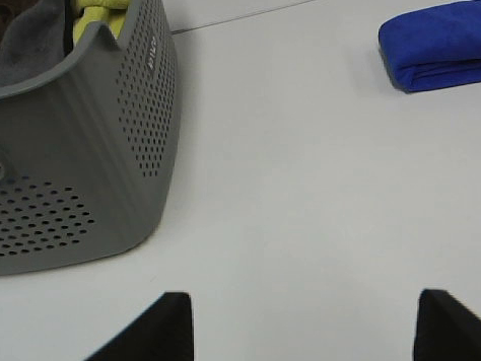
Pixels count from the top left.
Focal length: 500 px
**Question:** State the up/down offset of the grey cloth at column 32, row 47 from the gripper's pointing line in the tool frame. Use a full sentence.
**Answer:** The up/down offset of the grey cloth from the tool axis, in the gripper's own frame, is 3.5 cm up.

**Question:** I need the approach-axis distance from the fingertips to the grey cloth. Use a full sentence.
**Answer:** The fingertips would come level with the grey cloth after a forward move of 37.5 cm.

